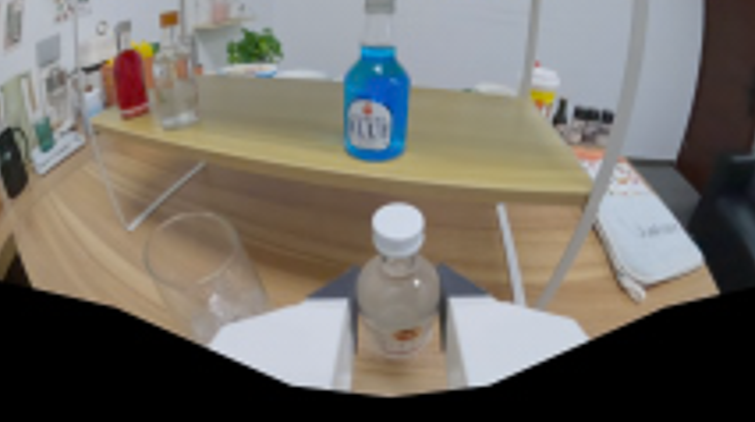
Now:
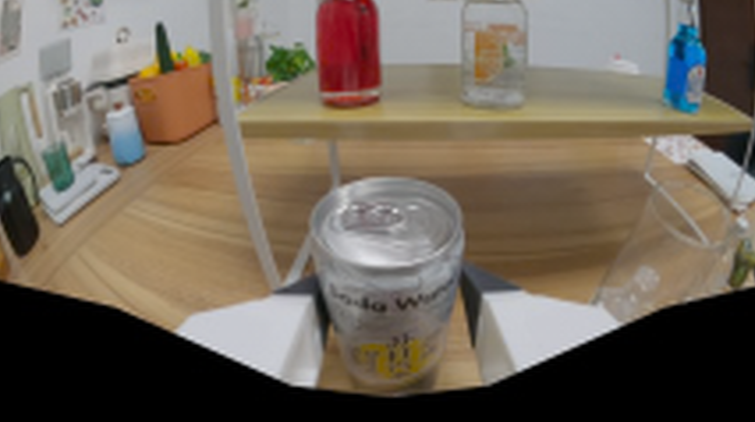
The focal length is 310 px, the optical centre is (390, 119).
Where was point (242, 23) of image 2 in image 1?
[219, 7]
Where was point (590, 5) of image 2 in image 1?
[577, 5]
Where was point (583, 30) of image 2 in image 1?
[567, 30]
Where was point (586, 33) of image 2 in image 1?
[571, 34]
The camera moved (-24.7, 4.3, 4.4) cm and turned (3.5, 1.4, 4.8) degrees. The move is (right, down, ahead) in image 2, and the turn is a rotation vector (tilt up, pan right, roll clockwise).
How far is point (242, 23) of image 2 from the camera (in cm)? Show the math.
In image 1: (219, 7)
Lens distortion: too large to triangulate
Estimated depth ~ 124.5 cm
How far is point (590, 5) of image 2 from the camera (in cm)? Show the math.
In image 1: (577, 5)
Lens distortion: too large to triangulate
Estimated depth ~ 170.9 cm
